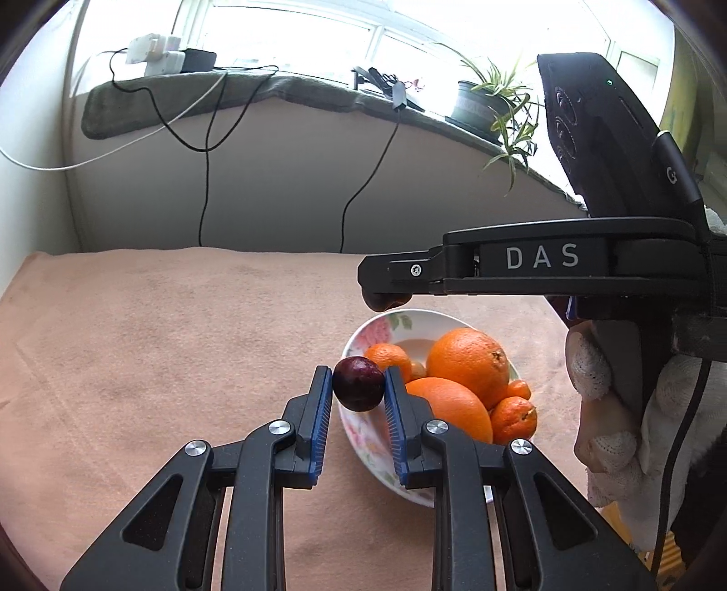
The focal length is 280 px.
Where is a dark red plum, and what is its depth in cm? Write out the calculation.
Pixel: (358, 384)
Opposite edges: (332, 384), (385, 384)
Size in pixels = 385 - 332 = 53 px
True size ~ 2.2 cm
Distance = focal length * true size / size in pixels = 280 * 2.2 / 53 = 11.6 cm
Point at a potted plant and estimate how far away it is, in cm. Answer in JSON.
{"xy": [495, 105], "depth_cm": 38.4}
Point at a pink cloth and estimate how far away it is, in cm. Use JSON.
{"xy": [181, 345], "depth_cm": 19.3}
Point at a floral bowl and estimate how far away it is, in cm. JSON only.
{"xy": [363, 431], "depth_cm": 16.8}
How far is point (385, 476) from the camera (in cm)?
14.4
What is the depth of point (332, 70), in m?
0.867
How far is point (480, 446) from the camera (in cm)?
7.1
